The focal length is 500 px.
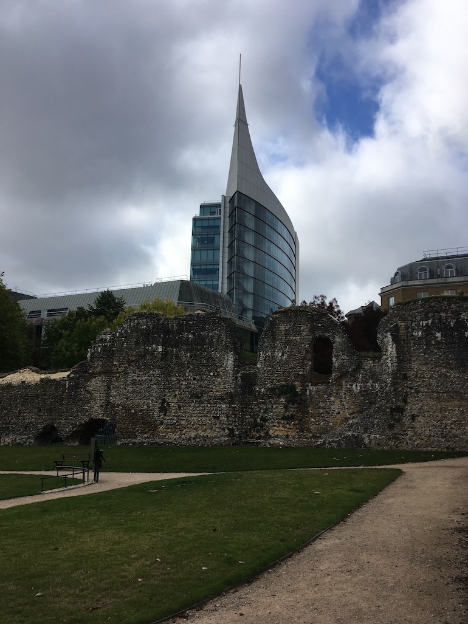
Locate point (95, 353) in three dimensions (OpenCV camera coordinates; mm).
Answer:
(-8086, 2417, 29141)

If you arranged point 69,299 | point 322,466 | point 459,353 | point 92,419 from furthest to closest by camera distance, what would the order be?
1. point 69,299
2. point 92,419
3. point 459,353
4. point 322,466

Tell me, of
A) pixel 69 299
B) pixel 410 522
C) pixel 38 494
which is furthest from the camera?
pixel 69 299

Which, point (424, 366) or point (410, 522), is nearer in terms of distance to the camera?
point (410, 522)

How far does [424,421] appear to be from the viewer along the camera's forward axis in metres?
22.1

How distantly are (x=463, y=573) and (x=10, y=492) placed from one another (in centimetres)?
1272

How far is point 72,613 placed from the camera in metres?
6.48

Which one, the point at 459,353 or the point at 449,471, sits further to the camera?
the point at 459,353

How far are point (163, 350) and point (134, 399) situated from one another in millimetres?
3150

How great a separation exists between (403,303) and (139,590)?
1957cm

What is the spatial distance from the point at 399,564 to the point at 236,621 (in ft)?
10.1

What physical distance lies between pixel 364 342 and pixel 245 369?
38.3 feet

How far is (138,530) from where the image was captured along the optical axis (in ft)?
32.3

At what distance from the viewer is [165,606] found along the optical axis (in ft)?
21.9

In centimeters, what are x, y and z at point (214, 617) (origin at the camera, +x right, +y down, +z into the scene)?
(-25, 397, 647)

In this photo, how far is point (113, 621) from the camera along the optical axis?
627 cm

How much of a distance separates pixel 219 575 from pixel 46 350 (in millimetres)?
51237

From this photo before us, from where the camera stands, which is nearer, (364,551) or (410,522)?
(364,551)

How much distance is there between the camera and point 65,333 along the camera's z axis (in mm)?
48219

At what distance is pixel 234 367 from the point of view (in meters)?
25.9

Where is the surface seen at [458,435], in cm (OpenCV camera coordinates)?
(965, 533, 2141)

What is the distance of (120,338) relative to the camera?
2866 centimetres

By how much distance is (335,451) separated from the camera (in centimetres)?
2153
